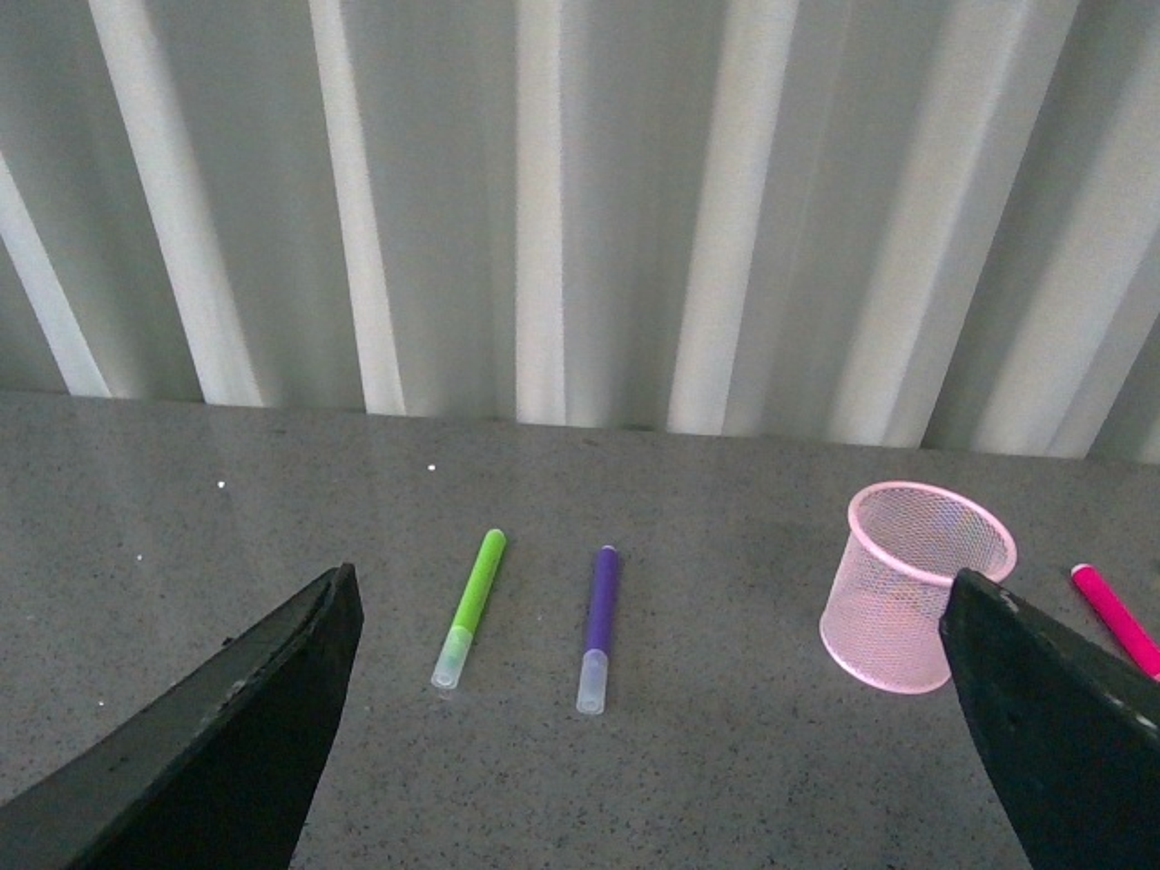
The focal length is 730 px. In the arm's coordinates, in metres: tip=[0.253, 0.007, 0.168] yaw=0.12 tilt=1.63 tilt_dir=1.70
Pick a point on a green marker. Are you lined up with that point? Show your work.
Green marker: pixel (444, 678)
Going straight down, the gripper lands: below the picture
Error right in the picture ≈ -0.081 m
Error up in the picture ≈ 0.236 m
Picture right, in the arm's axes = (cos(yaw), sin(yaw)) = (cos(0.12), sin(0.12)) = (0.993, 0.120)
Picture up, in the arm's axes = (-sin(yaw), cos(yaw)) = (-0.120, 0.993)
Move = error right × picture right + error up × picture up = -0.081 × (0.993, 0.120) + 0.236 × (-0.120, 0.993) = (-0.109, 0.225) m
New position = tip + move = (0.253, 0.007) + (-0.109, 0.225) = (0.144, 0.232) m
Length of the move = √((-0.109)² + 0.225²) = 0.250 m
Lined up (within 0.02 m)? 0.250 ≥ 0.02, so no
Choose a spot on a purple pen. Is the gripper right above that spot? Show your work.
Purple pen: pixel (593, 671)
Going straight down, the gripper lands: below the picture
Error right in the picture ≈ 0.006 m
Error up in the picture ≈ 0.240 m
Picture right, in the arm's axes = (cos(yaw), sin(yaw)) = (cos(0.12), sin(0.12)) = (0.993, 0.120)
Picture up, in the arm's axes = (-sin(yaw), cos(yaw)) = (-0.120, 0.993)
Move = error right × picture right + error up × picture up = 0.006 × (0.993, 0.120) + 0.240 × (-0.120, 0.993) = (-0.023, 0.239) m
New position = tip + move = (0.253, 0.007) + (-0.023, 0.239) = (0.230, 0.246) m
Length of the move = √((-0.023)² + 0.239²) = 0.240 m
Lined up (within 0.02 m)? 0.240 ≥ 0.02, so no
